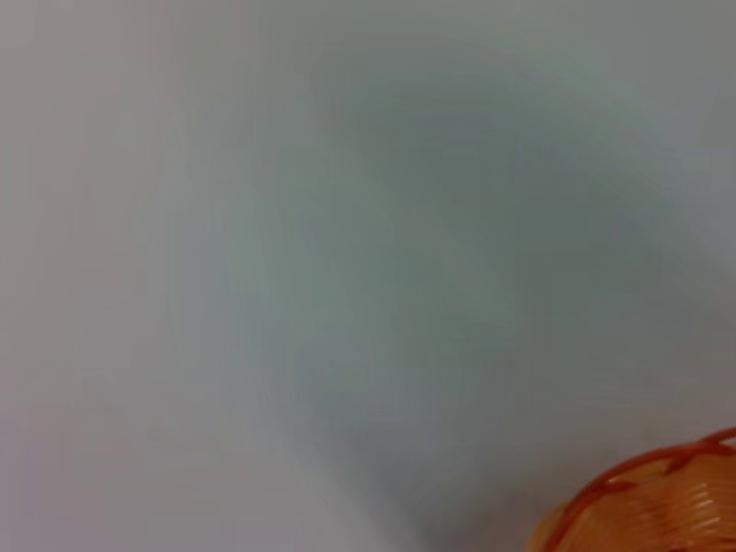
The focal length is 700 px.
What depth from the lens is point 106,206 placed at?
0.263 m

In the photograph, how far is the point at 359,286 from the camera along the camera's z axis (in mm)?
251

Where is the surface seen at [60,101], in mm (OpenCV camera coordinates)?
(-115, -68, 271)

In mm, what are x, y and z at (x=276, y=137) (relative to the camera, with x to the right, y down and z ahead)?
(-32, -54, 267)

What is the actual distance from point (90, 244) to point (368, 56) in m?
0.127

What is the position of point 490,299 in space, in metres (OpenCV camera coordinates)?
(0.047, 0.007, 0.255)

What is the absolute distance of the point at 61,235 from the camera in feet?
0.852

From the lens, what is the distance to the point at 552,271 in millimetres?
255

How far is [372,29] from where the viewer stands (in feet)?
0.912

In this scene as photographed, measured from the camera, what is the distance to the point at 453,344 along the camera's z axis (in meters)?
0.246

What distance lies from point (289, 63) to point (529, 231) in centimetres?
11.3

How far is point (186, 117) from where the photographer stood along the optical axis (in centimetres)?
27.0

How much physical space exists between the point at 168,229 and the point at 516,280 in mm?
130

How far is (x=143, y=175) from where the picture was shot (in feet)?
0.871

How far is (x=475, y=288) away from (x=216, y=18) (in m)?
0.146

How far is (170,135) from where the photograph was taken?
0.268 m

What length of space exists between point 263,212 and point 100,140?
0.069 m

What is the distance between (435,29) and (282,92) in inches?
2.59
